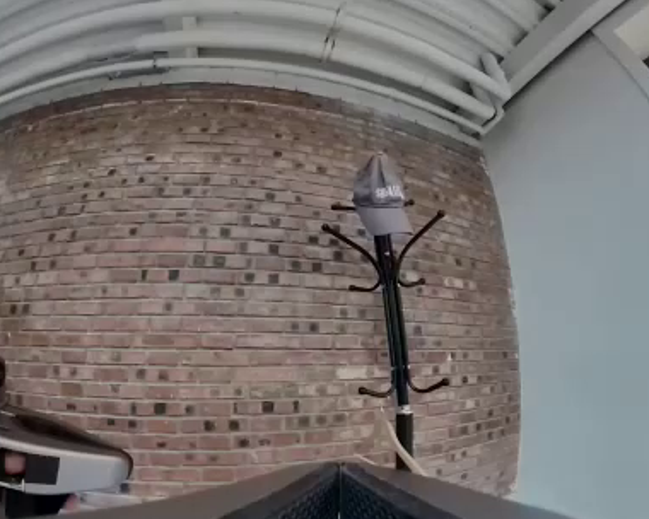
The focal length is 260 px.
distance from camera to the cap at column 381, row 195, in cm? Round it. Approx. 67 centimeters
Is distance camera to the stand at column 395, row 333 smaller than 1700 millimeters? Yes
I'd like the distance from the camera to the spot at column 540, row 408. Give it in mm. Approx. 939 millimeters
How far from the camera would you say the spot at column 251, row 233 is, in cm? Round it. Approx. 104 centimeters
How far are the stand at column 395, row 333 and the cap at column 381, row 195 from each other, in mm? Approx. 387 millimeters
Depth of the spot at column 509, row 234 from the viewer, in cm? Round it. Approx. 140 centimeters
